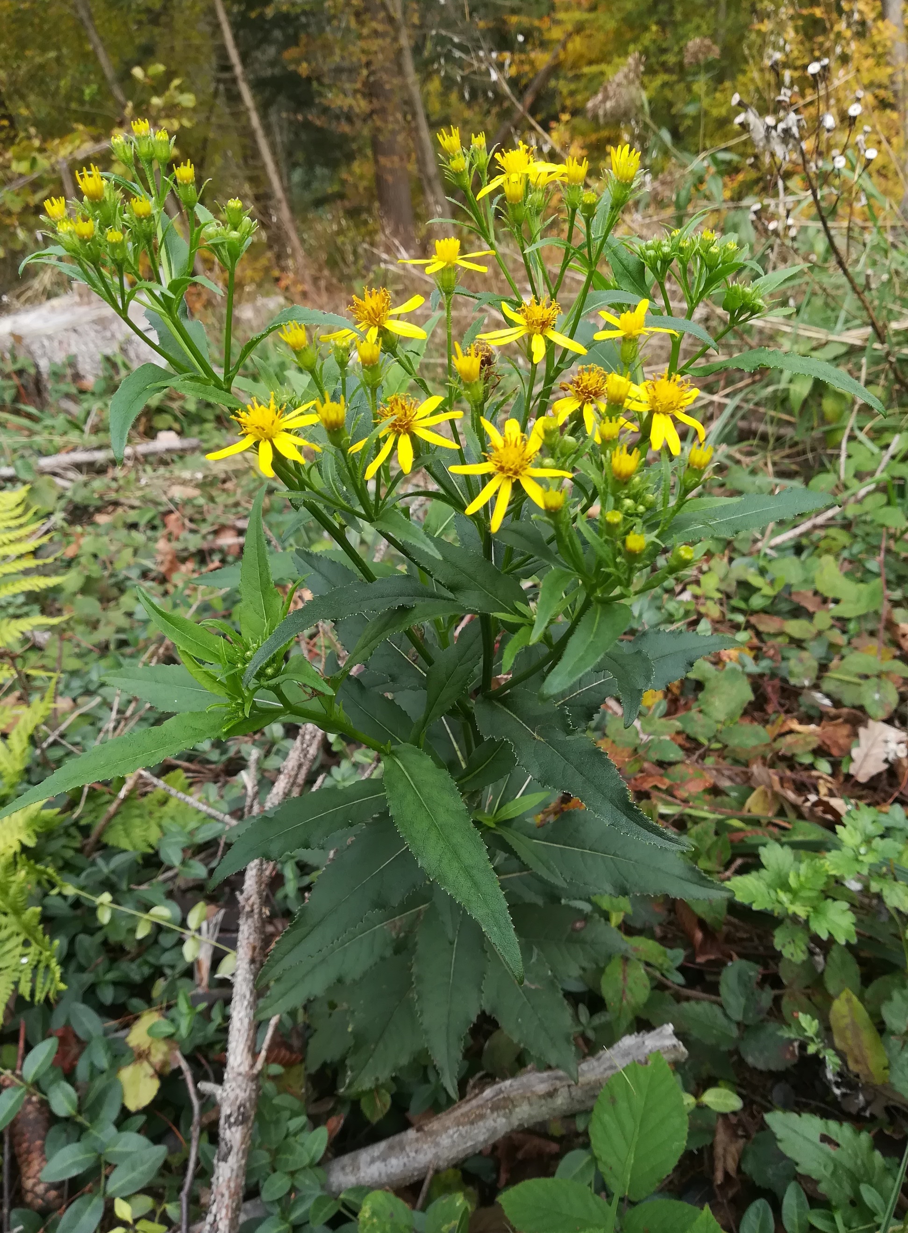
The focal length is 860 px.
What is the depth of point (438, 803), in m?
0.386
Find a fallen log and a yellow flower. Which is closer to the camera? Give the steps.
Fallen log: at (493, 1117), depth ≈ 52.4 cm
Yellow flower: at (509, 469), depth ≈ 37.0 cm
Comparison: 37.0 < 52.4
Answer: yellow flower
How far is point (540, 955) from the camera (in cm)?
53.3
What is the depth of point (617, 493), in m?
0.354
